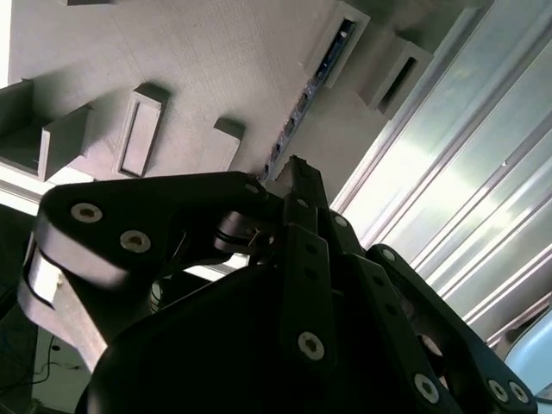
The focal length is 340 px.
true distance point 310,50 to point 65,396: 2199 mm
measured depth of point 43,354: 1543 mm
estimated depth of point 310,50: 176 mm
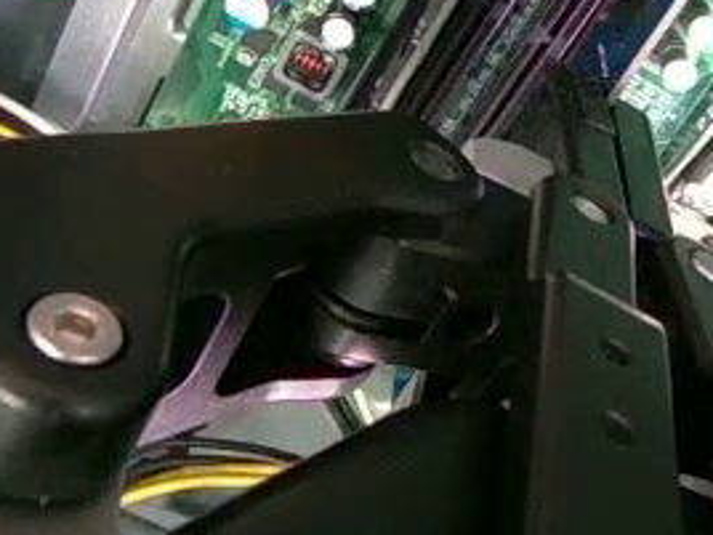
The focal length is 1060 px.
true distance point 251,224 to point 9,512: 32 mm
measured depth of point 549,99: 159 mm
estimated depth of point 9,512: 76 mm
